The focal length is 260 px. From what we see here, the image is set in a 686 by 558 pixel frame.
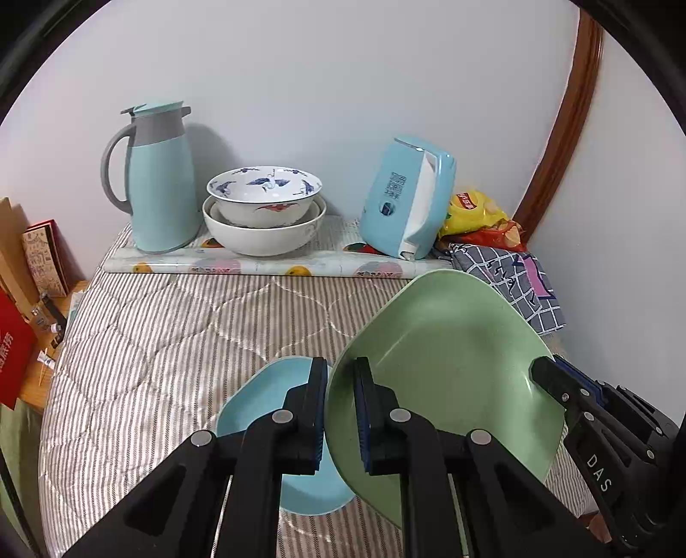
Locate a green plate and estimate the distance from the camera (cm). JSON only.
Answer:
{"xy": [445, 364], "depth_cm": 15.0}

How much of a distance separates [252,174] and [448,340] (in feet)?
1.418

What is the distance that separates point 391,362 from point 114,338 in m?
0.347

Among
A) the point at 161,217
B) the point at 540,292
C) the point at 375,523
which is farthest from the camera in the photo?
the point at 540,292

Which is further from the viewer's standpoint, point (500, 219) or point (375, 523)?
point (500, 219)

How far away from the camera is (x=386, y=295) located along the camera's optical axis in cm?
40.5

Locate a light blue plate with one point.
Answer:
[263, 408]

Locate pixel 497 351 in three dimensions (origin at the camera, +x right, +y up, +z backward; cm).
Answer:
(10.9, -3.6, -15.5)

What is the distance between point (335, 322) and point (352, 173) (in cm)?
31.7

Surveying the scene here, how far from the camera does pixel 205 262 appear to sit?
13.70 inches

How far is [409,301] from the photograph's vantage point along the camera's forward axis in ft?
0.482

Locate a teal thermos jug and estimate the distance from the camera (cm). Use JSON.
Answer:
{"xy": [158, 180], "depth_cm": 28.8}

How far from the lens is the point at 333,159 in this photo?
18.07 inches

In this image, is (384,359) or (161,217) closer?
(384,359)

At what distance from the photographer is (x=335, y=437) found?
104mm

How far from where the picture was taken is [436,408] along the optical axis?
138 millimetres

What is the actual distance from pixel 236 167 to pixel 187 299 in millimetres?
270

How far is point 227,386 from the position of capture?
25.8 centimetres

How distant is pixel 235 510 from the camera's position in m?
0.041

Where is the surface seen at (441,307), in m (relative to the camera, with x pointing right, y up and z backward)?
(0.065, -0.005, -0.159)
